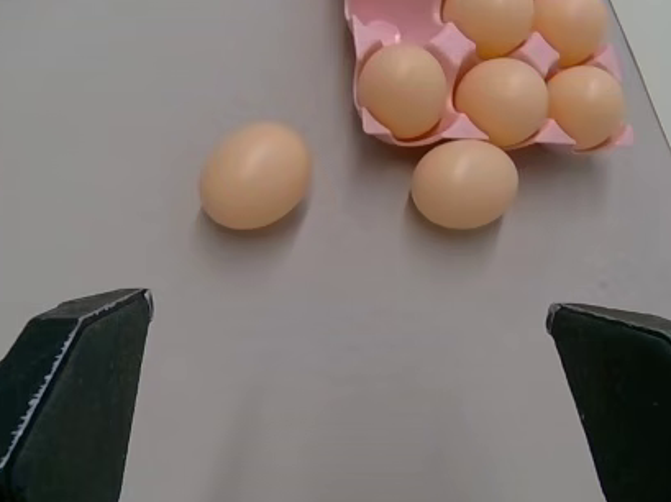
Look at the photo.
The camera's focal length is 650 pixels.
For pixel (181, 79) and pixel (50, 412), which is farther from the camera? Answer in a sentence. For pixel (181, 79) versus pixel (50, 412), the deeper object is pixel (181, 79).
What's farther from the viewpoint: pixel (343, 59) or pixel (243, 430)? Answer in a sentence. Measured from the camera, the farther of pixel (343, 59) and pixel (243, 430) is pixel (343, 59).
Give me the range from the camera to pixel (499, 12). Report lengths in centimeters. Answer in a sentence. Measured from the camera, pixel (499, 12) is 30.2 cm away.
